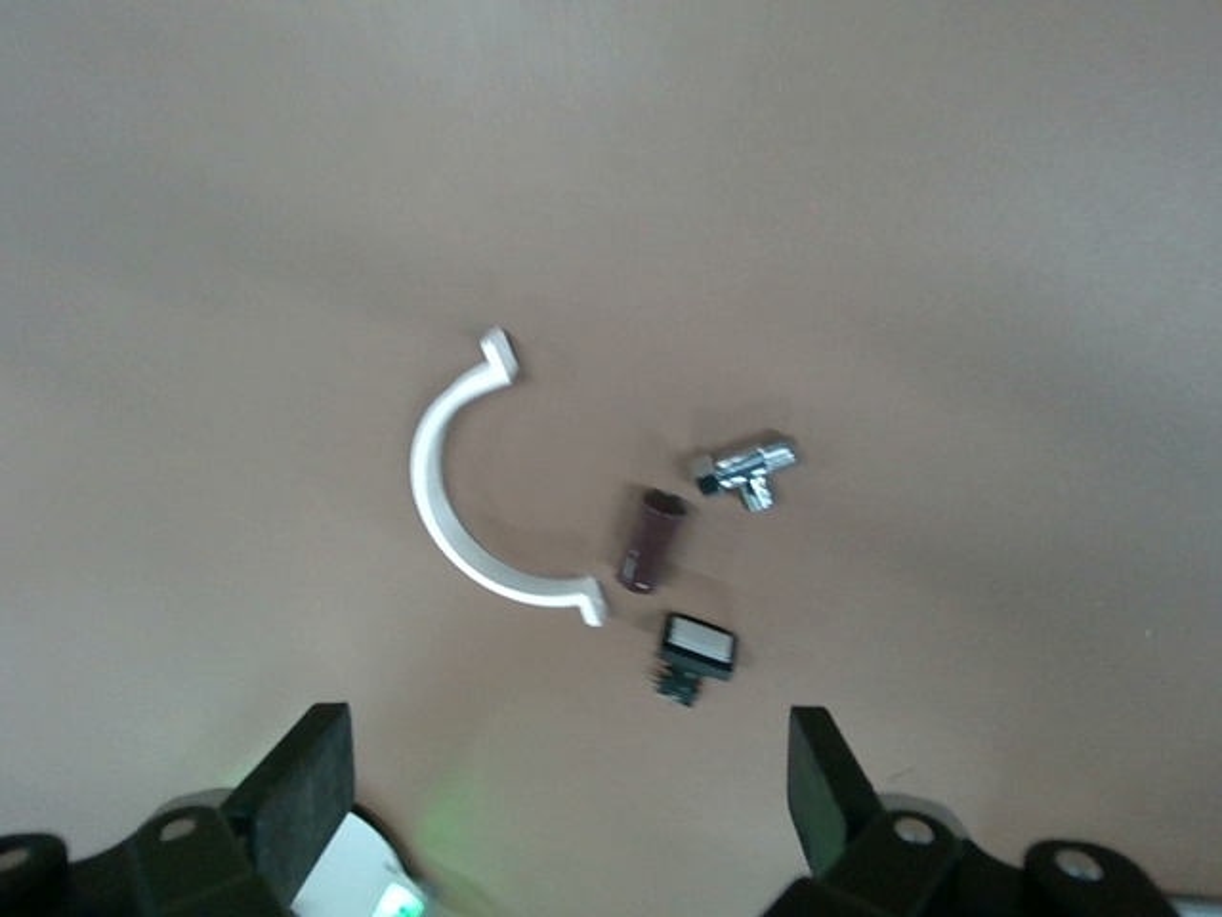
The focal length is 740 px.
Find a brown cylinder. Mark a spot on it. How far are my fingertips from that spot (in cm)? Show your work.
Where the fingertips would meet: pixel (570, 746), depth: about 16.4 cm
Brown cylinder: pixel (663, 511), depth: about 45.1 cm
Forward = object depth - fingertip depth = 45.1 - 16.4 = 28.7 cm
Right of the fingertips: about 3.9 cm
Down from the fingertips: about -3.5 cm
Straight-line distance = sqrt(forward^2 + right^2 + down^2) = sqrt(28.7^2 + 3.9^2 + (-3.5)^2) = 29.2 cm
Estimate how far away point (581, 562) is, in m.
0.500
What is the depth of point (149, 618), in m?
0.587
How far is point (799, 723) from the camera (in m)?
0.137
